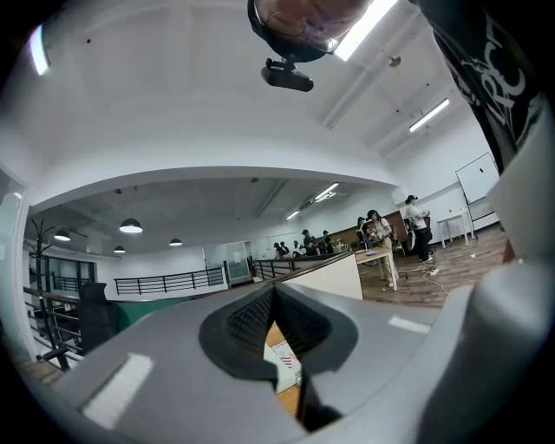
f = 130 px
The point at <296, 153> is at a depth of two hundred two centimetres.
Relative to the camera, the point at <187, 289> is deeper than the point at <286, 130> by two hundred four centimetres.
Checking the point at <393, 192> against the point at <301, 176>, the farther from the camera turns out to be the point at <393, 192>.
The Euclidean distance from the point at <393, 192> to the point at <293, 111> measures four hundred thirteen centimetres.
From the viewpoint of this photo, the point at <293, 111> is two hundred eighteen centimetres away.
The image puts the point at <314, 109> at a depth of two hundred twenty-seven centimetres.
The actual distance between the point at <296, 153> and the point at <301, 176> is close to forty-one centimetres.
